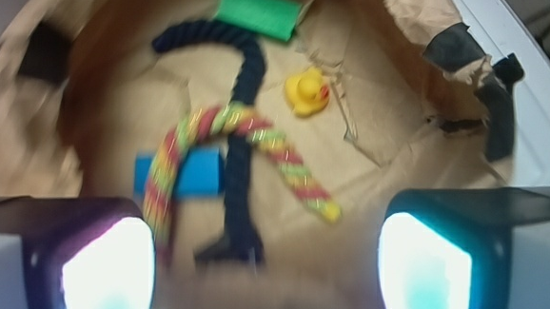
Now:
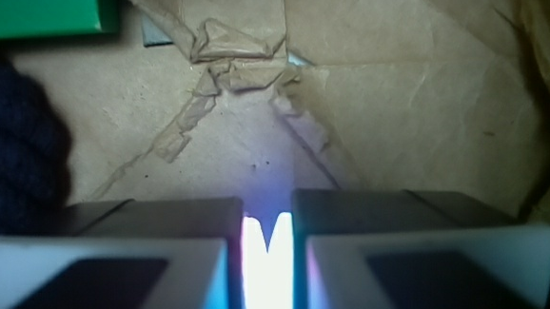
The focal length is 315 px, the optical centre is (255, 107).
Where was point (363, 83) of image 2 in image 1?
[362, 84]
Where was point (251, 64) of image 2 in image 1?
[328, 67]
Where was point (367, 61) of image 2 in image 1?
[366, 78]
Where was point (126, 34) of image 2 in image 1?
[290, 44]
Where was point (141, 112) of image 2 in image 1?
[288, 69]
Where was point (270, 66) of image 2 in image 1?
[334, 69]
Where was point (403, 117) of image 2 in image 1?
[372, 99]
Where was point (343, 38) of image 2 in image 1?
[361, 68]
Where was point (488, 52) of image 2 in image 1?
[410, 89]
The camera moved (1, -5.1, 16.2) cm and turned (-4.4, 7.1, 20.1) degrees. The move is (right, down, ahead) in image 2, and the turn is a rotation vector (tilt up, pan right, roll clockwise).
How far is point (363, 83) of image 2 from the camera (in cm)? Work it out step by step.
Same point in image 1: (362, 84)
Lens distortion: small
Without the rotation = (362, 84) rotated by (4.4, -7.1, -20.1) degrees = (304, 33)
Parallax in x = 304 - 363 = -59 px
Pixels from centre = 304 - 255 = 49 px
Depth = (focal length * move right - pixels from centre * move ahead) / parallax = (315 * 1 - 49 * 16.2) / (-59) = (315 - 793.8) / (-59) = -478.8 / (-59) = 8.1 cm
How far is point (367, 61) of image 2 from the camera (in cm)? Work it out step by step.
Same point in image 1: (366, 78)
Lens distortion: small
Without the rotation = (366, 78) rotated by (4.4, -7.1, -20.1) degrees = (305, 26)
Parallax in x = 305 - 367 = -62 px
Pixels from centre = 305 - 255 = 50 px
Depth = (focal length * move right - pixels from centre * move ahead) / parallax = (315 * 1 - 50 * 16.2) / (-62) = (315 - 810) / (-62) = -495 / (-62) = 8.0 cm
